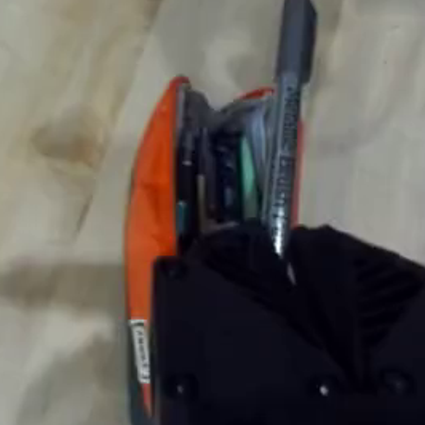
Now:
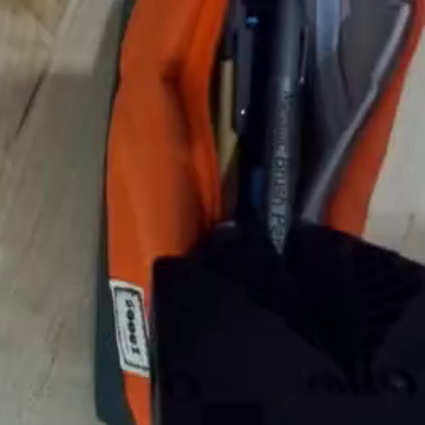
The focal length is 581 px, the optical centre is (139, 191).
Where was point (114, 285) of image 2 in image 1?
[132, 323]
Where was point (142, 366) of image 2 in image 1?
[148, 374]
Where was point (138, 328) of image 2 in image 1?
[145, 348]
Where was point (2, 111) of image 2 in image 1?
[67, 222]
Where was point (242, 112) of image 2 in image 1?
[208, 206]
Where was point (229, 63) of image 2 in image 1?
[199, 176]
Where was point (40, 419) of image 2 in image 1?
out of view
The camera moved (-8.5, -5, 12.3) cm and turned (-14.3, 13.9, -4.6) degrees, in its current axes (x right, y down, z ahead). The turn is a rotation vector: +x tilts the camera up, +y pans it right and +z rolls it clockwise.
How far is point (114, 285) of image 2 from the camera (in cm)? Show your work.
In image 1: (132, 323)
Lens distortion: small
Without the rotation = (132, 323) rotated by (14.3, -13.9, 4.6) degrees = (-16, 170)
Shift in x = -16 − 114 = -130 px
Pixels from centre = -16 − 139 = -155 px
Depth = (focal length × move right − pixels from centre × move ahead) ÷ shift = (581 × (-8.5) − (-155) × 12.3) ÷ (-130) = (-4938.5 − (-1906.5)) ÷ (-130) = -3032 ÷ (-130) = 23.3 cm
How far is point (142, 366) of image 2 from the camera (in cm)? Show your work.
In image 1: (148, 374)
Lens distortion: small
Without the rotation = (148, 374) rotated by (14.3, -13.9, 4.6) degrees = (-2, 220)
Shift in y = 220 − 366 = -146 px
Pixels from centre = 220 − 191 = 29 px
Depth = (focal length × move down − pixels from centre × move ahead) ÷ shift = (581 × (-5) − 29 × 12.3) ÷ (-146) = (-2905 − 356.7) ÷ (-146) = -3261.7 ÷ (-146) = 22.3 cm
